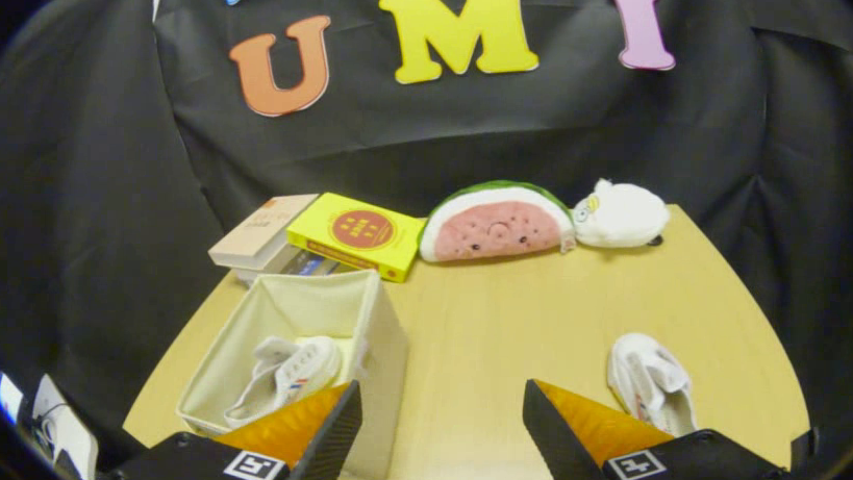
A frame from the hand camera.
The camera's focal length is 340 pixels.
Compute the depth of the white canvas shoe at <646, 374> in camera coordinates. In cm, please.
Around 31.3 centimeters.

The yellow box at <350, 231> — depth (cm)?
It's 66.2 centimeters away.

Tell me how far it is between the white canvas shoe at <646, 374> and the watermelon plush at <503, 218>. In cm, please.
About 39.3 centimeters.

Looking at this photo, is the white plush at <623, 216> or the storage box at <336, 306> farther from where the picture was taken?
The farther one is the white plush.

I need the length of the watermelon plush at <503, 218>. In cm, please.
close to 27.4 centimeters

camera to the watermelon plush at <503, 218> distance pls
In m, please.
Approximately 0.606 meters.

